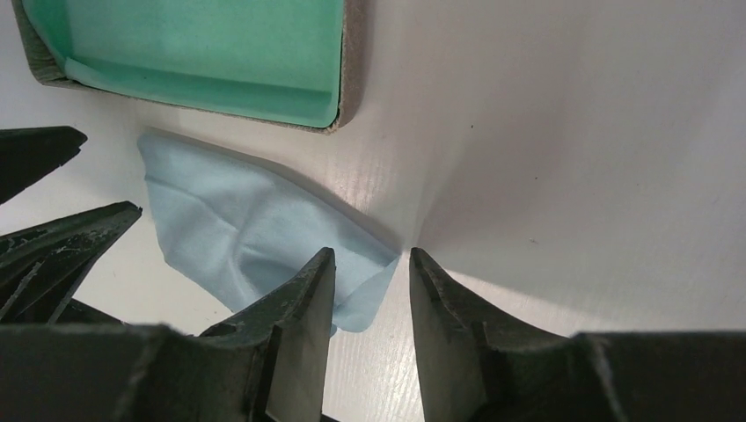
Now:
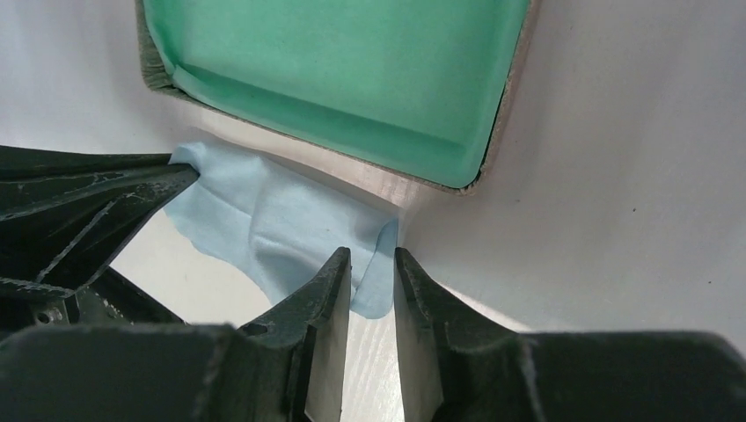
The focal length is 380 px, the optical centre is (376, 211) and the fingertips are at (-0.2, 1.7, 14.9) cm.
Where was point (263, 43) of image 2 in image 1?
[145, 25]
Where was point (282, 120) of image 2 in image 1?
[171, 93]
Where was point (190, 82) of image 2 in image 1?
[83, 71]
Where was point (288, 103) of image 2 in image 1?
[177, 79]
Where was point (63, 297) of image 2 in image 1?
out of view
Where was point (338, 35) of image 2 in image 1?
[210, 7]
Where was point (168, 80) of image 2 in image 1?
[61, 72]
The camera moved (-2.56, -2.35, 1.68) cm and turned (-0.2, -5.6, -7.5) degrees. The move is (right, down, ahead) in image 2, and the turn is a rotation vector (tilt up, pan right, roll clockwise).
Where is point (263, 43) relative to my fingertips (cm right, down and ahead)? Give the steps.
In image 1: (145, 25)
Lens distortion: small
With the camera's turn undone = (145, 25) rotated by (0.2, 5.6, 7.5) degrees = (217, 8)
Disparity in x = 217 - 263 = -46 px
Pixels from centre = 217 - 376 = -159 px
Depth = (focal length * move right - pixels from centre * move ahead) / disparity = (380 * (-2.56) - (-159) * 1.68) / (-46) = (-972.8 - (-267.12)) / (-46) = -705.68 / (-46) = 15.3 cm
Right of the camera = (x - centre x) * depth / focal length = (263 - 376) * 15.3 / 380 = -4.5 cm
Down from the camera = (y - centre y) * depth / focal length = (43 - 211) * 15.3 / 380 = -6.8 cm
From the fingertips = (right, down, depth) - fingertips = (-4.5, -6.8, 15.3) - (-0.2, 1.7, 14.9) = (-4.3, -8.5, 0.4) cm
Between the fingers? no
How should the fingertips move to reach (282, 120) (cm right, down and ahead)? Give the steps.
In image 1: (171, 93)
Lens distortion: small
With the camera's turn undone = (171, 93) rotated by (0.2, 5.6, 7.5) degrees = (233, 74)
Disparity in x = 233 - 282 = -49 px
Pixels from centre = 233 - 376 = -143 px
Depth = (focal length * move right - pixels from centre * move ahead) / disparity = (380 * (-2.56) - (-143) * 1.68) / (-49) = (-972.8 - (-240.24)) / (-49) = -732.56 / (-49) = 15.0 cm
Right of the camera = (x - centre x) * depth / focal length = (282 - 376) * 15.0 / 380 = -3.7 cm
Down from the camera = (y - centre y) * depth / focal length = (120 - 211) * 15.0 / 380 = -3.6 cm
From the fingertips = (right, down, depth) - fingertips = (-3.7, -3.6, 15.0) - (-0.2, 1.7, 14.9) = (-3.5, -5.3, 0.1) cm
Between the fingers? no
